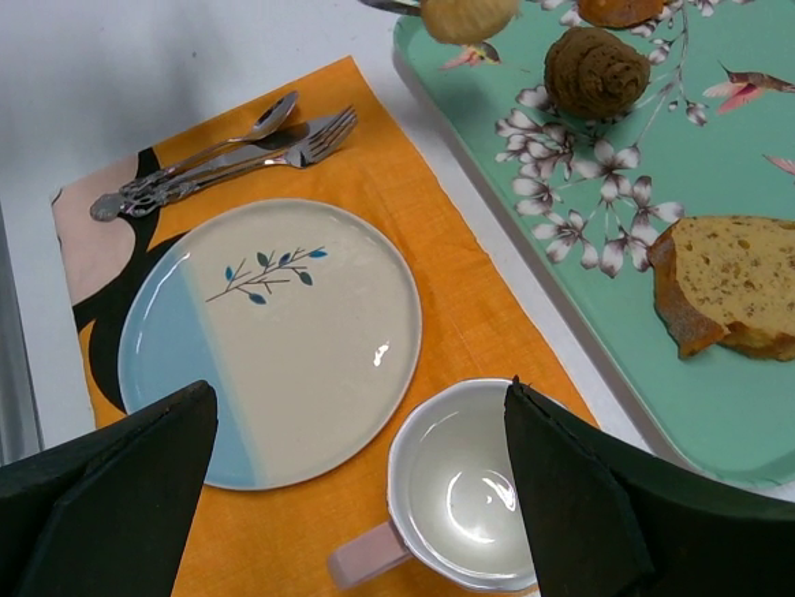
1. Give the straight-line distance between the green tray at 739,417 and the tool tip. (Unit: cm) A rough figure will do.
27 cm
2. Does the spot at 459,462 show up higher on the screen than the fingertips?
no
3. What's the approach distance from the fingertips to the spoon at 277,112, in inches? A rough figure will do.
13 in
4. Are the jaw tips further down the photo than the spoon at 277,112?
yes
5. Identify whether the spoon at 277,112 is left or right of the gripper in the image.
left
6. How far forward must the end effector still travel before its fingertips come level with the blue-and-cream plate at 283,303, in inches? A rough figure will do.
7 in
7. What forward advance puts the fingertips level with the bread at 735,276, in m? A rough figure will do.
0.15 m
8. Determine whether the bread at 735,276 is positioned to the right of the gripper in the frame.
yes
